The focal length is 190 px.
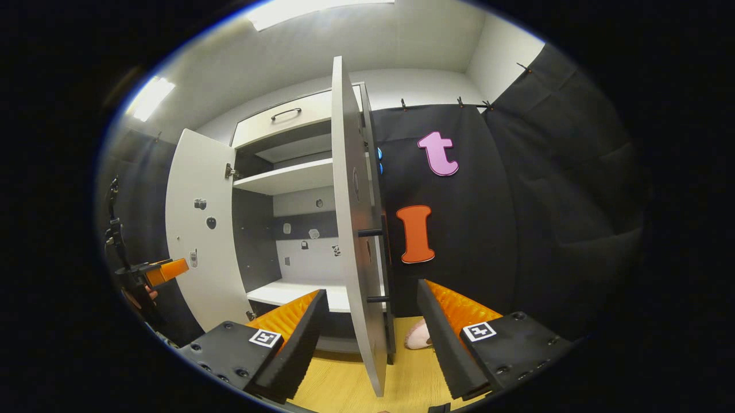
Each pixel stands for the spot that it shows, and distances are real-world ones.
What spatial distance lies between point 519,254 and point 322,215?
3.476 ft

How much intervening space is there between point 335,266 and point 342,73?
76.9 centimetres

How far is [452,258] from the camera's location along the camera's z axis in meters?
0.872

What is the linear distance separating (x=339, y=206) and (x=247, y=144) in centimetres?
60.3

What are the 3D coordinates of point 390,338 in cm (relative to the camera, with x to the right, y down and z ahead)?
(7.1, 47.0, 46.0)

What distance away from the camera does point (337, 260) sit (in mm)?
763

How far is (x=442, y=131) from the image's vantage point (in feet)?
3.067

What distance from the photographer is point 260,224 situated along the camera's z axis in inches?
27.48

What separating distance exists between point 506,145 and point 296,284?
1358 millimetres

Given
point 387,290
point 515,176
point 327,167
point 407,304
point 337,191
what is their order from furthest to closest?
1. point 407,304
2. point 515,176
3. point 327,167
4. point 387,290
5. point 337,191

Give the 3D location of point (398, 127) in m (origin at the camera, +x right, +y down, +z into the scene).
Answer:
(0.184, -0.578, 1.000)

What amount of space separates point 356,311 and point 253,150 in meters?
0.730

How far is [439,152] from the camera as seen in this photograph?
91.6 centimetres

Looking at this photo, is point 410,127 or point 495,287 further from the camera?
point 410,127

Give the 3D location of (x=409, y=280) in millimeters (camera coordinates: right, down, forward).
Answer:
(227, 437, 926)

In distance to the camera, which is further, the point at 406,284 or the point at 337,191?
the point at 406,284

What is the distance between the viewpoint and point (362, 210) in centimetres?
27.5

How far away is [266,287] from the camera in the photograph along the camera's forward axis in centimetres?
61.5

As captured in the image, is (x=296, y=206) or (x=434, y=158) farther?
(x=434, y=158)

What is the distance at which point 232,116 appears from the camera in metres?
1.647

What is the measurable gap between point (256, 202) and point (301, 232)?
25.8 cm

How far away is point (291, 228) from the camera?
80.8cm

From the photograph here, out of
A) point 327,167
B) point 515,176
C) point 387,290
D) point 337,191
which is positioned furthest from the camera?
point 515,176
